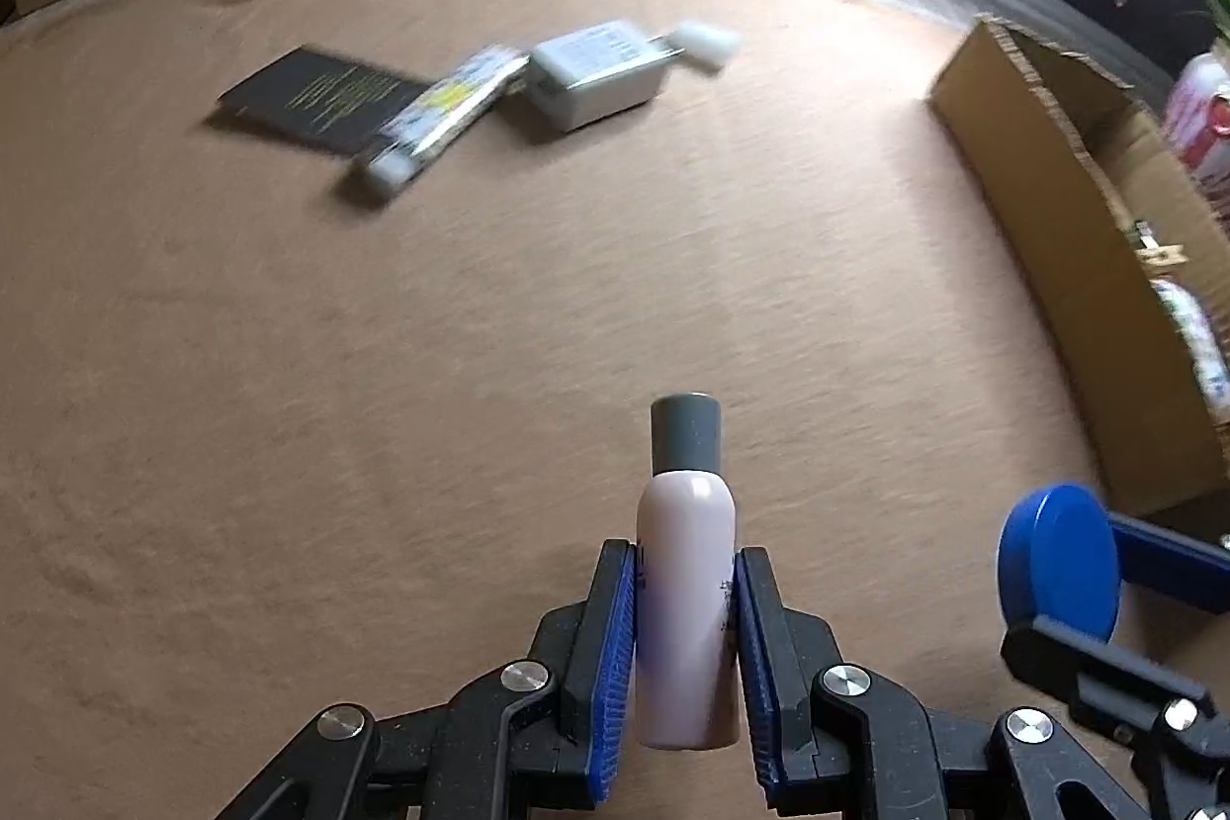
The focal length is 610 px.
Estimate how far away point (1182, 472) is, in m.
0.174
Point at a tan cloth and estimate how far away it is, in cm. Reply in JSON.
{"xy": [238, 451], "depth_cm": 13.1}
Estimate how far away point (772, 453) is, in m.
0.175
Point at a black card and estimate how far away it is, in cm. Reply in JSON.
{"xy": [321, 98], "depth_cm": 18.1}
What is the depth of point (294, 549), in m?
0.127
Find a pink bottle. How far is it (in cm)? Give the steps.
Location: (689, 509)
Opposite edges: (639, 572), (733, 571)
Size in the image = √((733 − 639)² + (572 − 571)²) = 94 px
True size ≈ 1.8 cm
Distance = focal length × true size / size in the image = 610 × 1.8 / 94 = 11.7 cm
